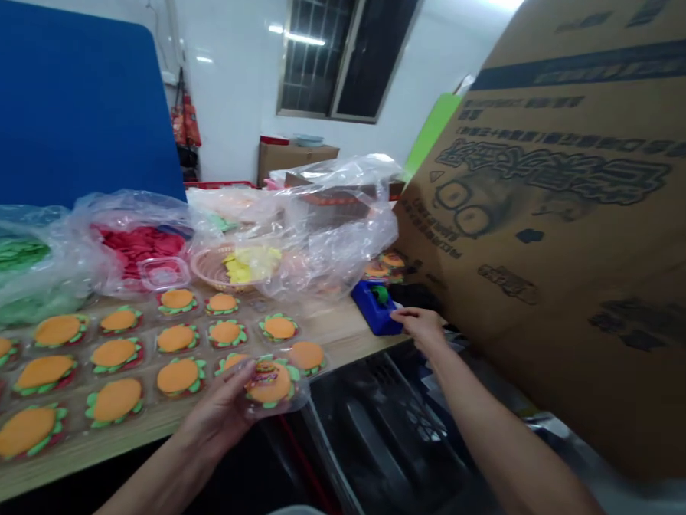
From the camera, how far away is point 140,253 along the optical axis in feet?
2.212

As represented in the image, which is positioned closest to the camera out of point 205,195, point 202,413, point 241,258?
point 202,413

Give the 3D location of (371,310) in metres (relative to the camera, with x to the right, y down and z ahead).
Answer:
(0.069, 0.187, 0.680)

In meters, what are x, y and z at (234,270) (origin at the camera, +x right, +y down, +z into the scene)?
(-0.345, 0.058, 0.714)

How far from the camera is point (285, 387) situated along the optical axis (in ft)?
0.976

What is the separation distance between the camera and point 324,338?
0.569 m

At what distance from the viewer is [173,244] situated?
0.769 meters

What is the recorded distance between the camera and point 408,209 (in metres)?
1.053

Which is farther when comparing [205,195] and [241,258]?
[205,195]

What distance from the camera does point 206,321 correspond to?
489 millimetres

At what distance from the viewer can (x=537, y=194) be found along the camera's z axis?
0.727m

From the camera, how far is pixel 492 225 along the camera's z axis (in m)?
0.802

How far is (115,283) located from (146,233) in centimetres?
39.5

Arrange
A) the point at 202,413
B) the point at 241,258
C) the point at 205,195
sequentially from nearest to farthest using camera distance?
the point at 202,413 → the point at 241,258 → the point at 205,195

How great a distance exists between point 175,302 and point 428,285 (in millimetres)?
787

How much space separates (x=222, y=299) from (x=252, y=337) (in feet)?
0.526

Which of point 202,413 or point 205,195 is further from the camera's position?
point 205,195

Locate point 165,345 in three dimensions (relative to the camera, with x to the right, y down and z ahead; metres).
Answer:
(-0.352, 0.237, 0.414)

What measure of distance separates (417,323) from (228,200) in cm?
111.9

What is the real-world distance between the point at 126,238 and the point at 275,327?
73.2 cm

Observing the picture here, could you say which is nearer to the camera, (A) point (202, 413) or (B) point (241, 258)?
(A) point (202, 413)

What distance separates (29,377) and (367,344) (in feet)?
2.166

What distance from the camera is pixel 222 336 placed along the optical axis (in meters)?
0.464
